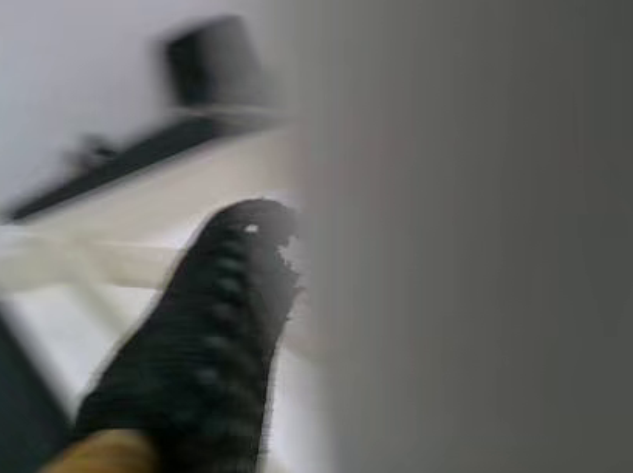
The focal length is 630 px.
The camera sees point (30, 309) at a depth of 43.8 cm.
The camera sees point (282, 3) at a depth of 7.8 cm.
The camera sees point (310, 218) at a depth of 7.4 cm.
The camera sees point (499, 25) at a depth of 6.6 cm.
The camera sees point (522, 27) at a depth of 5.8 cm.
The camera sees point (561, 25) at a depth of 5.4 cm.
